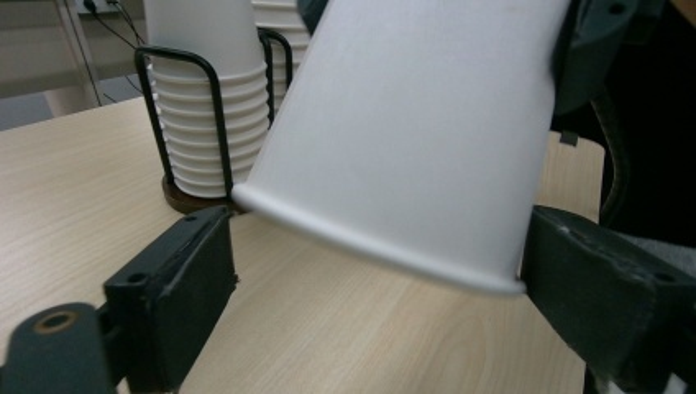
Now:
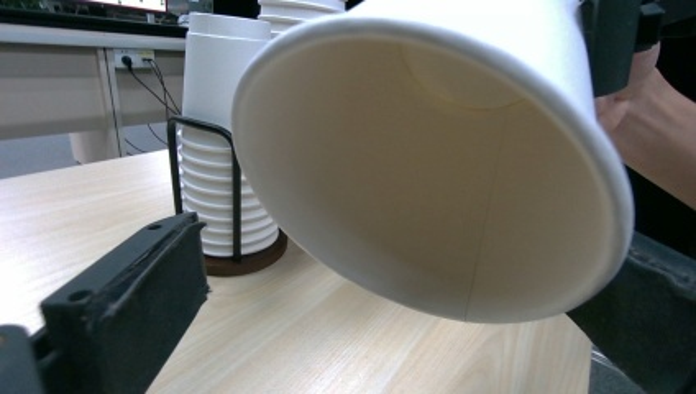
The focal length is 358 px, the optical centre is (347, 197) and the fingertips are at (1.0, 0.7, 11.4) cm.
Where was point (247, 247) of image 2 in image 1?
[238, 186]
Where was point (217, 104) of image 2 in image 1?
[187, 31]
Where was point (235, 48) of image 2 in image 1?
out of view
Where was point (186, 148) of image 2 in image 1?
[160, 83]
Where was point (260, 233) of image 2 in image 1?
[251, 172]
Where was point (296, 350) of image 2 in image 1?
[290, 293]
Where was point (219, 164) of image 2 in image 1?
[198, 98]
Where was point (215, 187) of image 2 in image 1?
[197, 124]
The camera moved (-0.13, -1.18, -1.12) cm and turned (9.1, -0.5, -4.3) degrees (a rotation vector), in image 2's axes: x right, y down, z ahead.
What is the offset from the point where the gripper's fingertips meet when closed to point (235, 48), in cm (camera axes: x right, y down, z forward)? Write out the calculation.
Match in image 1: out of view, so can't triangulate
Depth by eye: about 24.9 cm
Right of the camera = (x - centre x) * depth / focal length = (235 - 347) * 24.9 / 358 = -7.8 cm
Down from the camera = (y - centre y) * depth / focal length = (48 - 197) * 24.9 / 358 = -10.4 cm
Offset = (right, down, depth) - fingertips = (-7.8, -10.4, 24.9) - (1.0, 0.7, 11.4) = (-8.8, -11.1, 13.5) cm
Would closing now pinch that exact spot? no
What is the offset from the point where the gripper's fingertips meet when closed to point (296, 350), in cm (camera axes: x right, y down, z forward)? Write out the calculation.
Match in image 1: (290, 293)
Lens distortion: too large to triangulate
Depth by eye: about 24.2 cm
Right of the camera = (x - centre x) * depth / focal length = (296 - 347) * 24.2 / 358 = -3.4 cm
Down from the camera = (y - centre y) * depth / focal length = (350 - 197) * 24.2 / 358 = 10.3 cm
Offset = (right, down, depth) - fingertips = (-3.4, 10.3, 24.2) - (1.0, 0.7, 11.4) = (-4.4, 9.6, 12.8) cm
Would closing now pinch that exact spot? no
